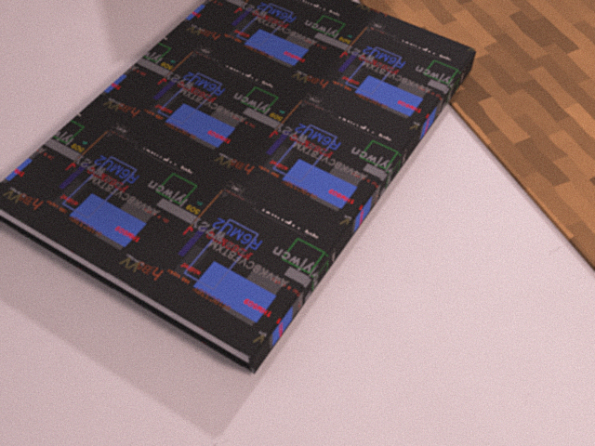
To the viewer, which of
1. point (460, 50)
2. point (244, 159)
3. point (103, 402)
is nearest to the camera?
point (103, 402)

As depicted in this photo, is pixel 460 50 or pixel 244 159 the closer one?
pixel 244 159

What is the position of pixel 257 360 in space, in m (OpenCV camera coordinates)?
(-0.013, 0.046, 0.242)

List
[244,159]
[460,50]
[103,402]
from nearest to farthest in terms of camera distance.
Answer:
[103,402] < [244,159] < [460,50]

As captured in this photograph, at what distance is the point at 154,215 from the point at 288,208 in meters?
0.050

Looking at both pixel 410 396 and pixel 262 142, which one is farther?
pixel 262 142

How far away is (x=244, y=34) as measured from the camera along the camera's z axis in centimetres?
33.2

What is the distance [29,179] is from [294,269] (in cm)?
11.0

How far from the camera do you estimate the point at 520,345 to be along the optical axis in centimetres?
25.7

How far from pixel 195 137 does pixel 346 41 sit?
87 millimetres

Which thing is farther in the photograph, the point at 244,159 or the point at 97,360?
the point at 244,159

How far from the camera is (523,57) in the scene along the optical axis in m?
0.343

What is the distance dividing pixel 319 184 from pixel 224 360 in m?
0.077

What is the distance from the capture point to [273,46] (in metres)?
0.327

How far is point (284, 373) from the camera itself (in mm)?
249

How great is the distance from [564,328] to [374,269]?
0.071 metres

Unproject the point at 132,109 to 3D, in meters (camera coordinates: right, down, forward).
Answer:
(-0.069, -0.048, 0.303)

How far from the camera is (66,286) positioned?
0.881ft

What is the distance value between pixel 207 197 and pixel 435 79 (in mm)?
115

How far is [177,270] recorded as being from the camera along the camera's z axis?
0.841 ft

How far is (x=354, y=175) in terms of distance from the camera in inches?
11.15

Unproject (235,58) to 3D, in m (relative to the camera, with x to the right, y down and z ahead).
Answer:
(-0.027, -0.073, 0.322)

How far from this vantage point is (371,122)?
0.300m
